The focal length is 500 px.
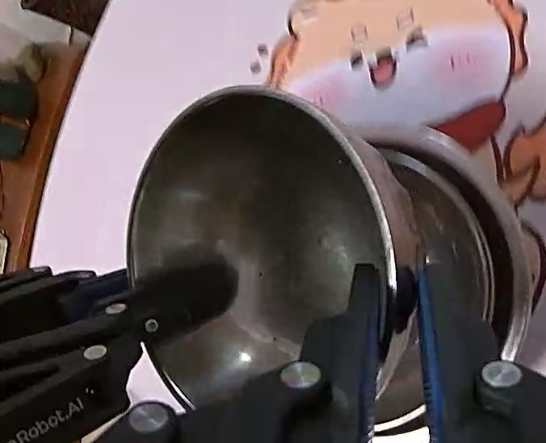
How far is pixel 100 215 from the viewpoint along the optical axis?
43.5 centimetres

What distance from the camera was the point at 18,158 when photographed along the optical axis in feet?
4.62

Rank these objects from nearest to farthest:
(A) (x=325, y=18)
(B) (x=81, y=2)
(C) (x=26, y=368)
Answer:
(C) (x=26, y=368)
(A) (x=325, y=18)
(B) (x=81, y=2)

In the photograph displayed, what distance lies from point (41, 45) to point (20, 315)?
1603 millimetres

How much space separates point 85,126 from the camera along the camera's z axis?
481mm

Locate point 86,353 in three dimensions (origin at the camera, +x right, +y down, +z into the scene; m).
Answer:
(-0.054, 0.038, 0.130)

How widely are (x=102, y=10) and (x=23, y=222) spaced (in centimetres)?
65.5

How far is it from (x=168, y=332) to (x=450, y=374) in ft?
0.34

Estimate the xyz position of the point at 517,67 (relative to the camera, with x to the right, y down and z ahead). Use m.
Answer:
(0.131, -0.083, 0.235)

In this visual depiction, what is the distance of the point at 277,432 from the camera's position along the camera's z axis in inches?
2.82

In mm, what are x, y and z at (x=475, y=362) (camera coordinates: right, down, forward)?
(36, 27, 84)

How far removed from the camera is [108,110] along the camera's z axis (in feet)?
1.50

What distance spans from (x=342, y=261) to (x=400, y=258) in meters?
0.04

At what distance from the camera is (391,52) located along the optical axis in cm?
28.4

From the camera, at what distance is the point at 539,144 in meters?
0.22

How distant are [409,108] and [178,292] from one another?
177 mm

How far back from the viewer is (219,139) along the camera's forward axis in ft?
0.53

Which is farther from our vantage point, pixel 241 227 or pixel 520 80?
pixel 520 80

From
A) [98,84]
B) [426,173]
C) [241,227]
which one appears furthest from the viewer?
[98,84]

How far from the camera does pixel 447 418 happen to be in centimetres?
7.3

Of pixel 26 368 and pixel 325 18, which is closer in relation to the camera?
pixel 26 368

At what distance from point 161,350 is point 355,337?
9.0 cm

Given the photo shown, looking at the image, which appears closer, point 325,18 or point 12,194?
point 325,18
